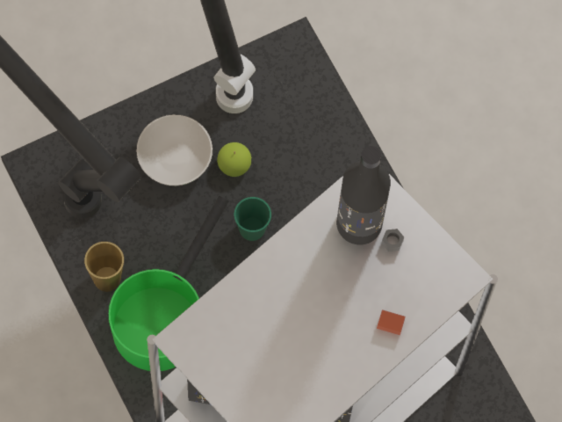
The distance of the bowl at (174, 149) from the bottle at (363, 199) is about 2.9 ft.
As far as I can tell, the bottle at (363, 199) is 11.1 ft from the camera.
Looking through the camera, the cup at (252, 217) is about 13.6 ft away.
